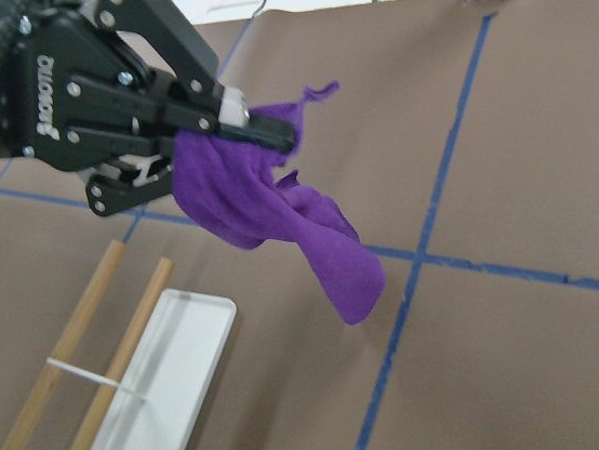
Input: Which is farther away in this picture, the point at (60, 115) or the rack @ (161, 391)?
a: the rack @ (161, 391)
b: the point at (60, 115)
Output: a
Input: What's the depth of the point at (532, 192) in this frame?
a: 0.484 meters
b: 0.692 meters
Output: a
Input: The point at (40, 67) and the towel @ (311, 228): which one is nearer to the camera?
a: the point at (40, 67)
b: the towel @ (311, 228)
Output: a
